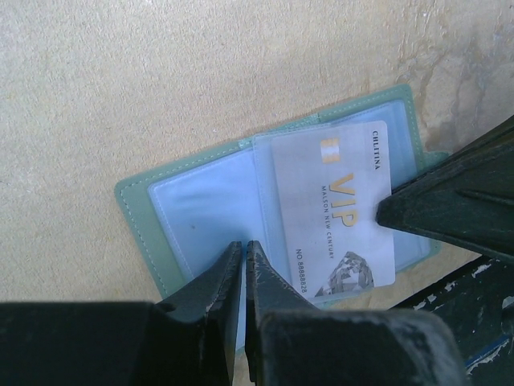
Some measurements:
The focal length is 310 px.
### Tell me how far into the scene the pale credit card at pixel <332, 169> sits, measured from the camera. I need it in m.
~0.150 m

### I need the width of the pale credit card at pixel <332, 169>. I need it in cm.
~4.8 cm

